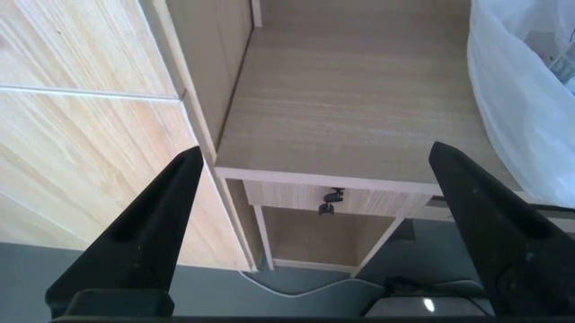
Of the pair the surface at (31, 124) and the surface at (454, 285), the one farther out is the surface at (454, 285).
The distance from the surface at (31, 124) to the surface at (327, 293) is 855 millimeters.
The real-world distance between the surface at (32, 107) and the surface at (506, 136) is approximately 569 millimeters.
Looking through the camera, the surface at (506, 136) is about 372 millimeters away.
